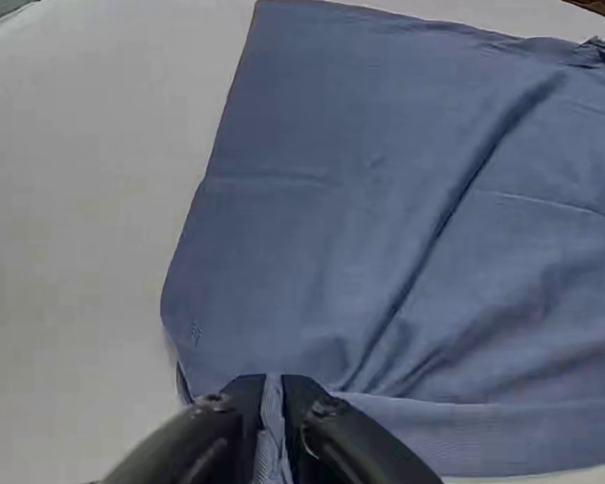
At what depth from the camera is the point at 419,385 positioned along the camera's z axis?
0.148m

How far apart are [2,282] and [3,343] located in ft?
0.106

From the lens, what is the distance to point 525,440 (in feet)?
0.451

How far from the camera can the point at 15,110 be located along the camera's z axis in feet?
0.790

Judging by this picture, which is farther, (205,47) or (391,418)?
(205,47)

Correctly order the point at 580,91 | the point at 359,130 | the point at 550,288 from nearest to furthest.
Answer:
the point at 550,288, the point at 359,130, the point at 580,91

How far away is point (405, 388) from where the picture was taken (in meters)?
0.147

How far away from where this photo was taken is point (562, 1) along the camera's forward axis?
30.04 inches

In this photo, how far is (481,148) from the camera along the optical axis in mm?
244

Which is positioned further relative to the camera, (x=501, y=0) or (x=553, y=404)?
(x=501, y=0)

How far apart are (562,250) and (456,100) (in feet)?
0.489

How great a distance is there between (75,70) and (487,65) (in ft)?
1.244

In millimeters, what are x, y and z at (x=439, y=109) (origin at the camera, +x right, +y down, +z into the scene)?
(103, -97, 273)

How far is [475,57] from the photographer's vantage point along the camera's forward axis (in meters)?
0.342

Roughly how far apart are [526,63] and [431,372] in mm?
360

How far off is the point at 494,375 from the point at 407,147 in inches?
5.81

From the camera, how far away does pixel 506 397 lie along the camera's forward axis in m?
0.147

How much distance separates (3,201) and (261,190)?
14.9 centimetres

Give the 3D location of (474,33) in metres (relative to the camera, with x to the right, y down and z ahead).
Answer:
(0.202, -0.237, 0.389)

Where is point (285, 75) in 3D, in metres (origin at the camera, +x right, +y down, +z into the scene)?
(-0.012, -0.127, 0.285)

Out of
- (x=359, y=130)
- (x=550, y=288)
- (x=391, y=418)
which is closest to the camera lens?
(x=391, y=418)

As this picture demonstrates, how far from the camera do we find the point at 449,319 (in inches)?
6.42

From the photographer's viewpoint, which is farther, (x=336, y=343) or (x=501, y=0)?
(x=501, y=0)
